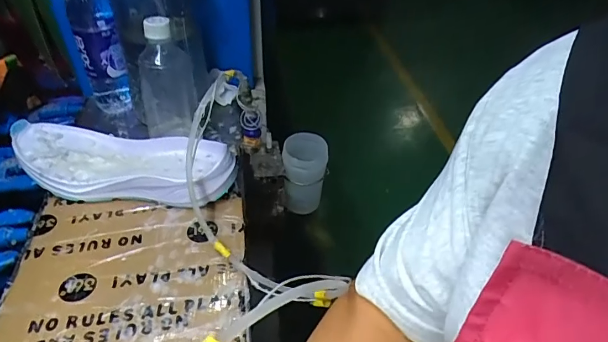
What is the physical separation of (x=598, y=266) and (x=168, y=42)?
0.48 metres

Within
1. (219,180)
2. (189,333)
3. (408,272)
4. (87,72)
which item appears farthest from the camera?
(87,72)

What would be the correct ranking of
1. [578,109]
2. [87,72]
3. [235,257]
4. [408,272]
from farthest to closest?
[87,72] → [235,257] → [408,272] → [578,109]

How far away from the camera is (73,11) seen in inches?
22.73

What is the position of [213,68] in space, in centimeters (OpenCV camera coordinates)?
(-15.4, -17.3, 72.9)

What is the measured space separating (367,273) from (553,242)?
0.16 m

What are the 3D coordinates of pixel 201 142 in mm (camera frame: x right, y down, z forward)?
(-130, -36, 544)

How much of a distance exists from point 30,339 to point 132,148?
0.25m

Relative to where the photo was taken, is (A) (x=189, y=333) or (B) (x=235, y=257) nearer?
(A) (x=189, y=333)

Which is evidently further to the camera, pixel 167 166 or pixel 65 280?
pixel 167 166

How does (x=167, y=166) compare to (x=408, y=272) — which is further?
(x=167, y=166)

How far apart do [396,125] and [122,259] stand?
2.04 meters

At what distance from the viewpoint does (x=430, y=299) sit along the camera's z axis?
254 millimetres

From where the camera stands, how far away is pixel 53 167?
52.5 centimetres

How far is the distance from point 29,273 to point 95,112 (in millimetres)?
318

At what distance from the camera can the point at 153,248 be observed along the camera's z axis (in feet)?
1.54

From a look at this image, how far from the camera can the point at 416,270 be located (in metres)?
0.26

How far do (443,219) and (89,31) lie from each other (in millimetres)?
560

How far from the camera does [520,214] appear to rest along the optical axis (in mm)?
193

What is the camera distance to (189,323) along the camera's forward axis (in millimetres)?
402

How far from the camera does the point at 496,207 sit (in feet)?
0.66

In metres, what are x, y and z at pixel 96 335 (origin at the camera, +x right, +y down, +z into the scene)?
(-0.189, 0.150, 0.390)

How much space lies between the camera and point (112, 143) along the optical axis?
57.1 centimetres
